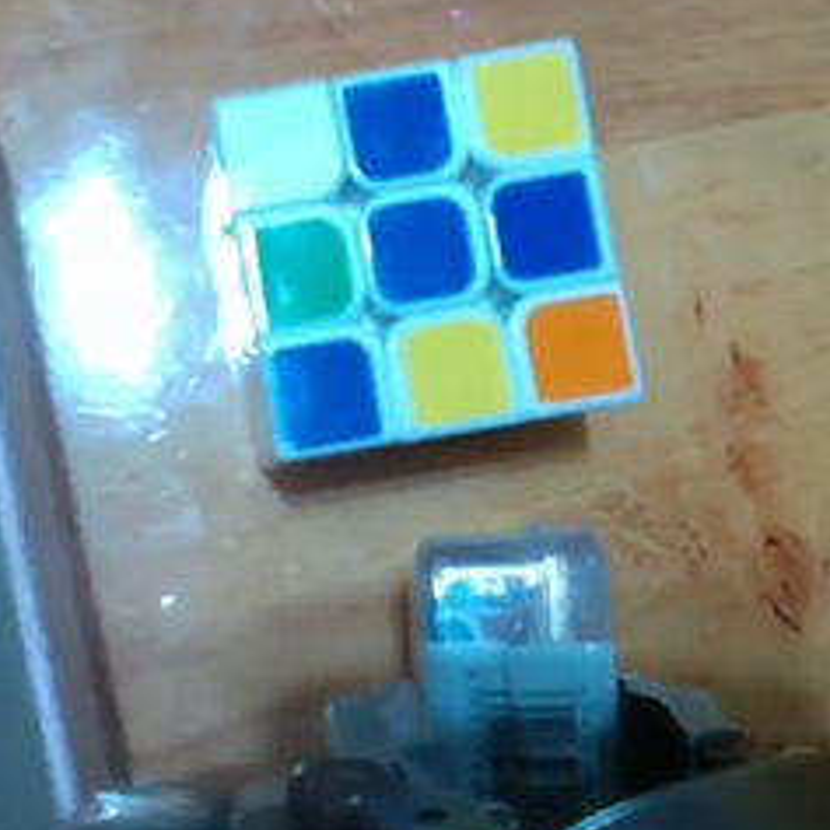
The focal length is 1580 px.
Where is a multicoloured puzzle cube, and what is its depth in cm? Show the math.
Pixel: (422, 239)
Edge pixels: (395, 70), (455, 433)
Size in pixels = sqrt((455 - 395)^2 + (433 - 70)^2) = 368 px
Physical size ≈ 5.4 cm
Distance from the camera = focal length * physical size / size in pixels = 1580 * 5.4 / 368 = 23.2 cm
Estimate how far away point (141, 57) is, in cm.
29.0
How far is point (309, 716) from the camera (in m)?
0.281
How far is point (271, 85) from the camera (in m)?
0.291
